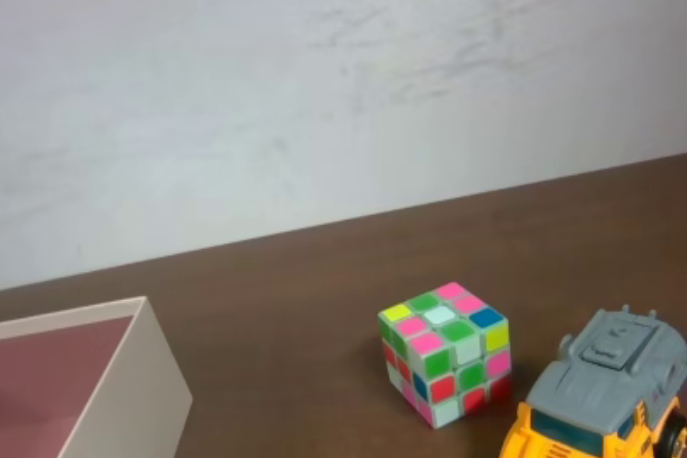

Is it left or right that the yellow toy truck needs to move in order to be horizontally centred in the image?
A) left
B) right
A

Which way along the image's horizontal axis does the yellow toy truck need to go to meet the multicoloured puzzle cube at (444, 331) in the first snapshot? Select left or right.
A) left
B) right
A

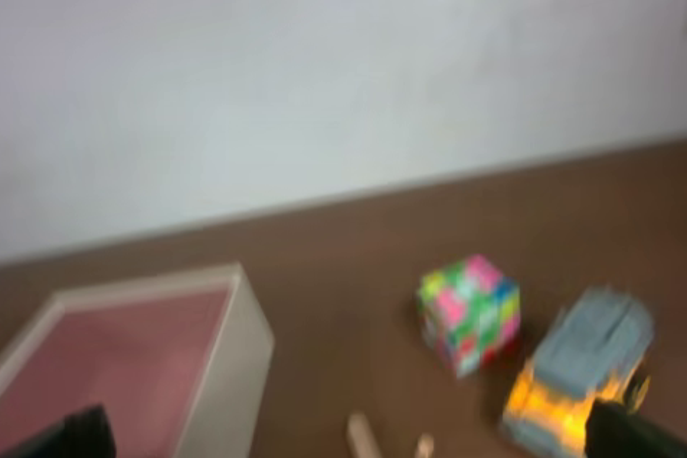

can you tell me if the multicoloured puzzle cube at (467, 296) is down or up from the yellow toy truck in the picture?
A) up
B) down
A

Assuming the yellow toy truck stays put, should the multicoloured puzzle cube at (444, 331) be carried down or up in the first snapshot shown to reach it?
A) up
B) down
B

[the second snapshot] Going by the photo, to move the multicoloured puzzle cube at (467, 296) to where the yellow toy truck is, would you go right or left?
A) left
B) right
B

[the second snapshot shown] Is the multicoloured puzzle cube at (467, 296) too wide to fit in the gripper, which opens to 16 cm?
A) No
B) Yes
A

